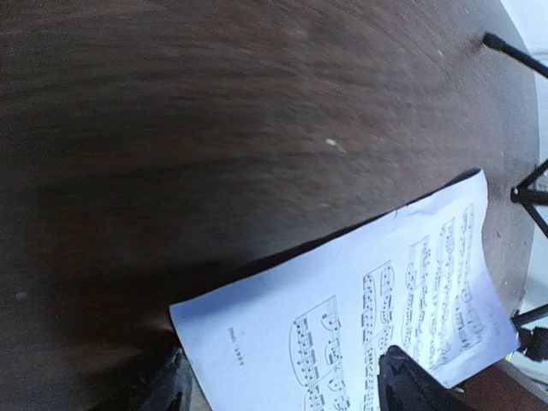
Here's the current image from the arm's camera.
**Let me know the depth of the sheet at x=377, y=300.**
150 millimeters

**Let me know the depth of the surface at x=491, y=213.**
279 millimeters

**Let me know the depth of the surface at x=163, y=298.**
88 millimeters

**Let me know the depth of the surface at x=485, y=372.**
273 millimeters

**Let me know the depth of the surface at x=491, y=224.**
284 millimeters

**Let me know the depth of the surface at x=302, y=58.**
105 millimeters

